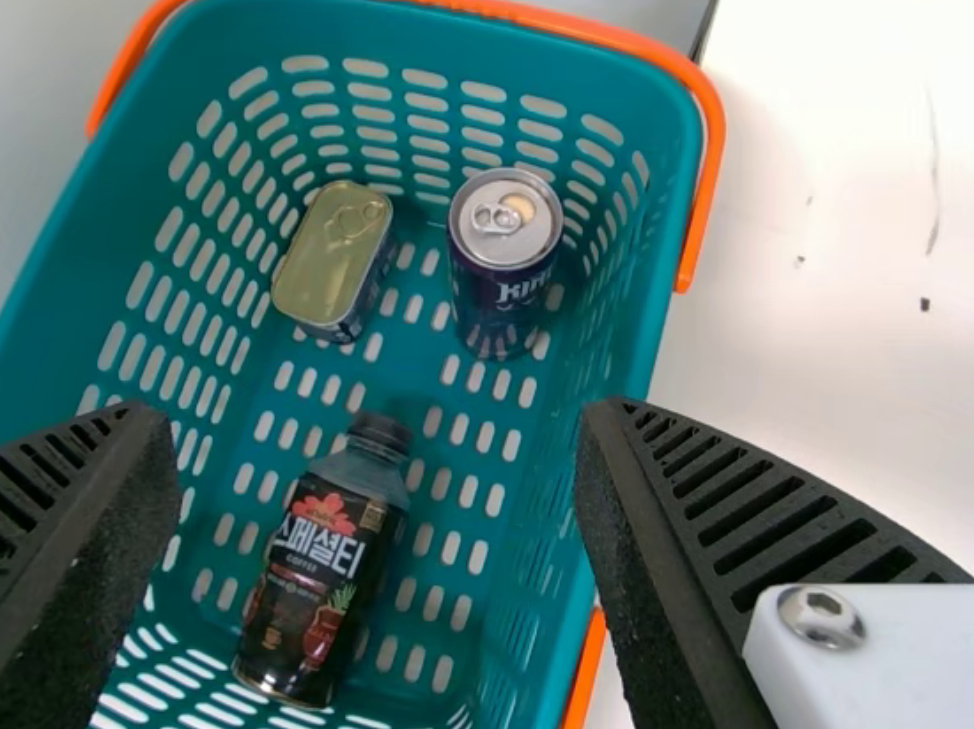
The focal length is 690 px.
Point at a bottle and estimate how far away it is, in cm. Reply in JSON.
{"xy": [335, 538], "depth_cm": 38.0}
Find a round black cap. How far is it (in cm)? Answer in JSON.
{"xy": [381, 429], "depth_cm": 41.0}
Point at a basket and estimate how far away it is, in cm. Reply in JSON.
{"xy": [287, 82], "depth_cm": 40.4}
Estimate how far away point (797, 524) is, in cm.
8.5
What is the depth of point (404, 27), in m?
0.358
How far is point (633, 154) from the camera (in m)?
0.355
